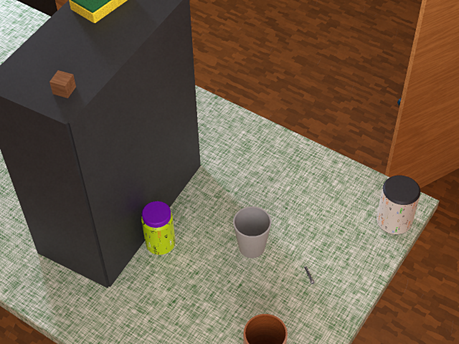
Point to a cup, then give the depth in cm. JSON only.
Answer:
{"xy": [252, 226], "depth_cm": 163.9}

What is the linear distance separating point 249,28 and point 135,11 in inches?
73.06

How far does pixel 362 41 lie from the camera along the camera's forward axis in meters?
3.146

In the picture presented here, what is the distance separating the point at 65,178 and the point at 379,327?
4.325ft

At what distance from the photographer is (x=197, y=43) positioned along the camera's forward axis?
10.342 ft

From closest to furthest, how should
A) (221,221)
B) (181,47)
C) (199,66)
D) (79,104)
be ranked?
(79,104) < (181,47) < (221,221) < (199,66)

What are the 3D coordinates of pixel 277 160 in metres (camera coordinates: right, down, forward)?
(0.107, -0.025, 1.791)

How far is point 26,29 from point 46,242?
72.8cm

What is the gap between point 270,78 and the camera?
9.920ft

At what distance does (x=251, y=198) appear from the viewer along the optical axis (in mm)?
1726

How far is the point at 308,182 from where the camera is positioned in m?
1.752

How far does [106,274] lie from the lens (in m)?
1.560

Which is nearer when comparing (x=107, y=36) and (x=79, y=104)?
(x=79, y=104)

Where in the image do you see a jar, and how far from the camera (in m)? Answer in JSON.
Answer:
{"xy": [158, 228], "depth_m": 1.567}

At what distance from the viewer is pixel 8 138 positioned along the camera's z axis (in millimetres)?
1351

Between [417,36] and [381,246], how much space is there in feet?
2.209

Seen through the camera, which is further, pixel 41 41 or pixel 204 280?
pixel 204 280

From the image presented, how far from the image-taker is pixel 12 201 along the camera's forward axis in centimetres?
173.1

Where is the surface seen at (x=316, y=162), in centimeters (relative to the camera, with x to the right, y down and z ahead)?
(19.2, -2.1, 178.7)
